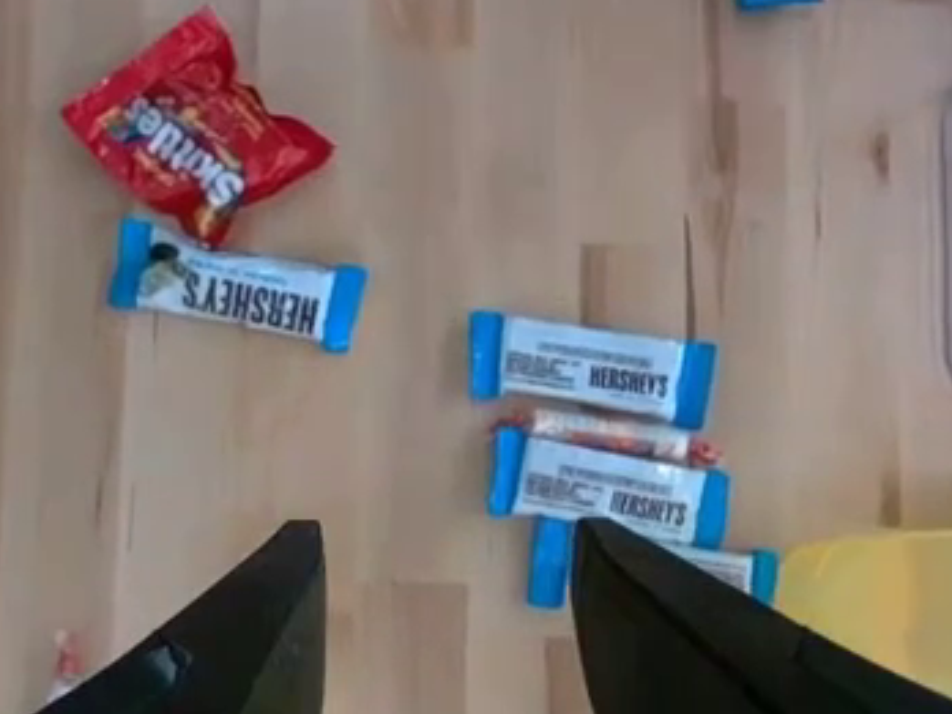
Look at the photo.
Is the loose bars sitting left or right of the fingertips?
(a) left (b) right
b
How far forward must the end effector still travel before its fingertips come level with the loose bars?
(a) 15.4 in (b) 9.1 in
b
